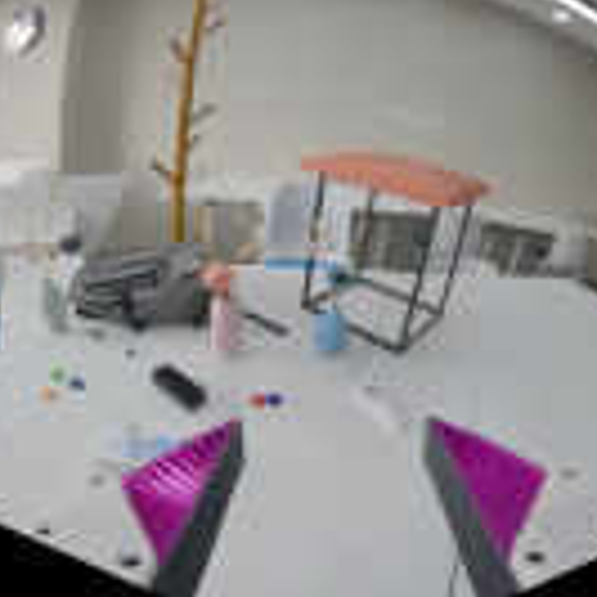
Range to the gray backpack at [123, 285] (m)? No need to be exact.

0.99 meters

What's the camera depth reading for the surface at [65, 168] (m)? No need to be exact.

2.46 meters

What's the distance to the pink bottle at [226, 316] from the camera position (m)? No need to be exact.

0.90 meters

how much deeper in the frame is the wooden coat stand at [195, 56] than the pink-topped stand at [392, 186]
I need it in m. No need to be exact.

0.37 meters

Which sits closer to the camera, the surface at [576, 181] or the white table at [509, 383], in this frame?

The white table at [509, 383]

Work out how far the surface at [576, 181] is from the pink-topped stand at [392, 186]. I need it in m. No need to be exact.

3.68 meters

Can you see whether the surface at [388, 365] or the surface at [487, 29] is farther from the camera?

The surface at [487, 29]

